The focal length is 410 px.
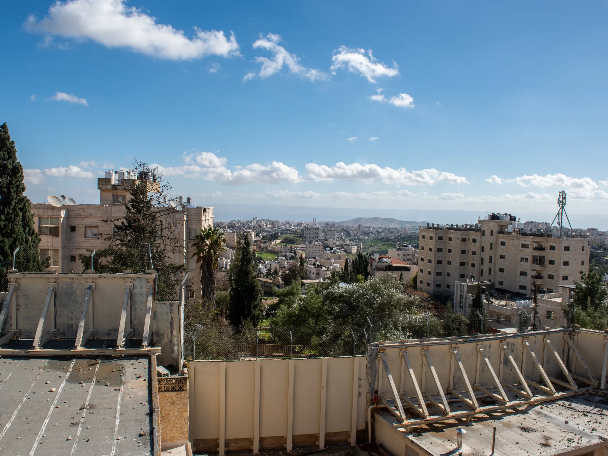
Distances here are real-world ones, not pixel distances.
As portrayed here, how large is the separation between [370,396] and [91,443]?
809 centimetres

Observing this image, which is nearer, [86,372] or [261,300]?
[86,372]

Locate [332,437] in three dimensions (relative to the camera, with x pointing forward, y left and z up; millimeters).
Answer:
(12363, -872, -6391)

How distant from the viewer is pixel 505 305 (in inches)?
1422

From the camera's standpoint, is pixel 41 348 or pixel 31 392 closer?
pixel 31 392

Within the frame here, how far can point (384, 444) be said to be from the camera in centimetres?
1181

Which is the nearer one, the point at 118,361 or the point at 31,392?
the point at 31,392

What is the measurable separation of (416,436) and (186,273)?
51.9ft

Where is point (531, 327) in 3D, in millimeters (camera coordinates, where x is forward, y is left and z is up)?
(16594, -9199, -4049)

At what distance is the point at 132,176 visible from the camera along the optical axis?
3292 cm

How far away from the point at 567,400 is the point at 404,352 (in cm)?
583

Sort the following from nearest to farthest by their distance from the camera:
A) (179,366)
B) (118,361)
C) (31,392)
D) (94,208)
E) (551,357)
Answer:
(31,392) → (118,361) → (179,366) → (551,357) → (94,208)

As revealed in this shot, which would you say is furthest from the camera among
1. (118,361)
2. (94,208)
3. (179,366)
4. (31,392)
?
(94,208)

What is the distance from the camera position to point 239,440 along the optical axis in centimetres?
1177

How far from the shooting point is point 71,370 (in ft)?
28.9

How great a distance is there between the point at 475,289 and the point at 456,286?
1.97m

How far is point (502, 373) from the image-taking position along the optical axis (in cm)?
1409

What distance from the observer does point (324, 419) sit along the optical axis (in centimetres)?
1212

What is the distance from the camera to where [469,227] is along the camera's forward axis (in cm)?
6304

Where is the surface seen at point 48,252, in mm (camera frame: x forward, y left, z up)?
(26001, 16640, -1616)

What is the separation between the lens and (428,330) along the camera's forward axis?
42.0ft

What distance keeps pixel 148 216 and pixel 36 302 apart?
1320cm

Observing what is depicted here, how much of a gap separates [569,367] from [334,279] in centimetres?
2463
